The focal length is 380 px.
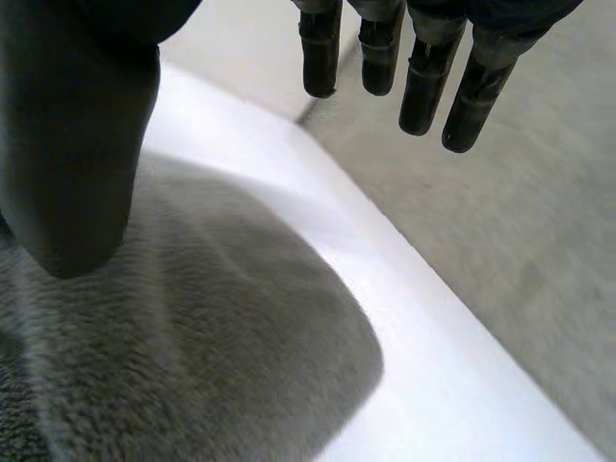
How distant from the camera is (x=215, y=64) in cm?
71.2

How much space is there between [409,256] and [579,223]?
0.824 ft

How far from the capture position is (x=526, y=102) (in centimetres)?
61.0

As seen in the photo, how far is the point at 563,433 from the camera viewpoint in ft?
1.600

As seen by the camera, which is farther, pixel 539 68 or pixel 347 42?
pixel 347 42

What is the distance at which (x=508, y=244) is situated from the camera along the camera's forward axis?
60.5 centimetres

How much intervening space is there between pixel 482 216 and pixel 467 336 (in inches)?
8.33

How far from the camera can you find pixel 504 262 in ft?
1.988

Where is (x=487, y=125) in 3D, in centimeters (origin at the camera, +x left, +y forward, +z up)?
(-31.3, 64.6, 17.5)

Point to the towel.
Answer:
(213,347)

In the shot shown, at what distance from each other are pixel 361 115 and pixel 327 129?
0.091m

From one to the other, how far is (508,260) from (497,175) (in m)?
0.141

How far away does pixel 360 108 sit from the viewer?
82.5cm

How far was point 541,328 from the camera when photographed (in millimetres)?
563

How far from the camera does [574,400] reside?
1.731ft

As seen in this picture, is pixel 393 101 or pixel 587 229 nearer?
pixel 587 229

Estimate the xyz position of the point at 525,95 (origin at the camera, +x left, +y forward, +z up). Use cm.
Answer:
(-35.9, 61.2, 21.5)

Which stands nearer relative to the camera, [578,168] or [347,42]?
[578,168]
